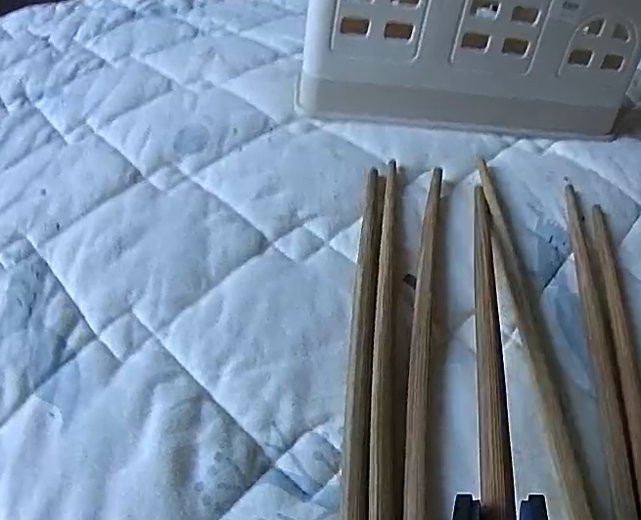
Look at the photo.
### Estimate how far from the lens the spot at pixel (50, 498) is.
15.5 cm

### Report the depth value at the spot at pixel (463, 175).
28.8 cm

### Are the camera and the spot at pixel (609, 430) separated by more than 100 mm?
Yes

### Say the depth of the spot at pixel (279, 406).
18.1 cm

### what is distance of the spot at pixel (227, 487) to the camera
16.0 cm

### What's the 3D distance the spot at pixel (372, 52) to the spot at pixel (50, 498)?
24.9 cm

